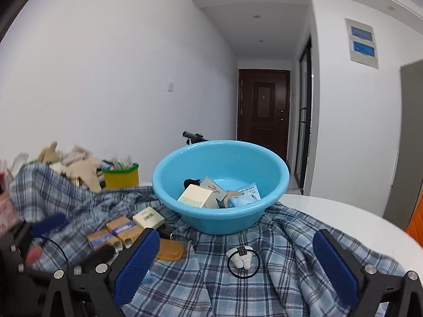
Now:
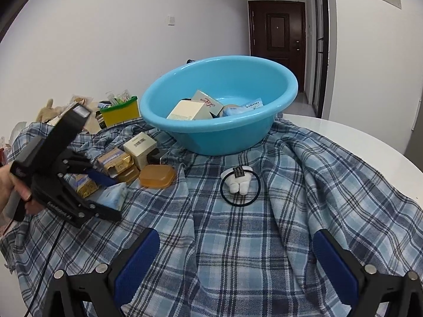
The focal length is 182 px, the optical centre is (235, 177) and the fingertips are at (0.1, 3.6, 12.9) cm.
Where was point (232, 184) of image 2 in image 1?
[237, 261]
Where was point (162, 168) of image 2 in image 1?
[173, 243]
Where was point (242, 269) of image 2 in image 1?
out of view
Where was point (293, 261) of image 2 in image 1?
[291, 315]
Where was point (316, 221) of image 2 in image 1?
[307, 286]
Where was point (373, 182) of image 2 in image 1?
[352, 249]
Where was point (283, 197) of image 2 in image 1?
[279, 270]
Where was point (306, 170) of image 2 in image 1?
[296, 246]
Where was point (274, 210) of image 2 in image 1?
[273, 280]
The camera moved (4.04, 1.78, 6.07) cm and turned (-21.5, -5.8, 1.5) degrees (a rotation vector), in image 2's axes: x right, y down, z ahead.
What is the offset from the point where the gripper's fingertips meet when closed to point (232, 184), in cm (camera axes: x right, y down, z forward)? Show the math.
Match in image 1: (237, 261)
Lens distortion: small
With the camera's turn undone = (237, 261) rotated by (21.5, 5.8, -1.5) degrees = (256, 187)
Parallax in x = 256 - 232 = 24 px
Pixels from centre = 256 - 235 = 21 px
Depth = (focal length * move right - pixels from centre * move ahead) / parallax = (182 * 4.04 - 21 * 6.07) / 24 = (735.28 - 127.47) / 24 = 607.81 / 24 = 25.3 cm
Right of the camera = (x - centre x) * depth / focal length = (232 - 235) * 25.3 / 182 = -0.4 cm
Down from the camera = (y - centre y) * depth / focal length = (184 - 177) * 25.3 / 182 = 1.0 cm
From the fingertips = (right, down, depth) - fingertips = (-0.4, 1.0, 25.3) - (0.1, 3.6, 12.9) = (-0.5, -2.6, 12.4) cm
If I closed now, would that point be between the fingertips? no
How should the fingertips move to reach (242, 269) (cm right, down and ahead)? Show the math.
Match in image 1: out of view, so can't triangulate
Depth by eye ~ 16.8 cm
Right of the camera ~ 0.7 cm
Down from the camera ~ 9.4 cm
From the fingertips = (right, down, depth) - fingertips = (0.7, 9.4, 16.8) - (0.1, 3.6, 12.9) = (0.6, 5.8, 3.9) cm
If I closed now, would that point be between the fingertips? no
